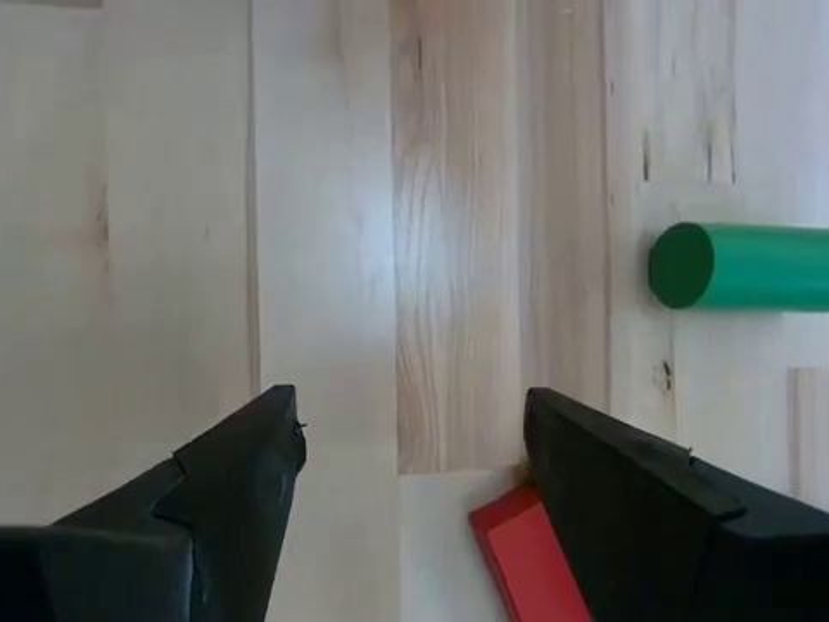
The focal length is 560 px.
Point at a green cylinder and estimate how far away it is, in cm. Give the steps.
Location: (724, 266)
Opposite edges: (759, 308), (761, 227)
Span in pixels = sqrt((761 - 759)**2 + (308 - 227)**2) = 81 px
Real span ~ 2.7 cm
Depth = focal length * real span / span in pixels = 560 * 2.7 / 81 = 18.7 cm
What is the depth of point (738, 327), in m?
0.209
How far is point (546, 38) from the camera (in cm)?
19.2
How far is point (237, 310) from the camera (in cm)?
17.5
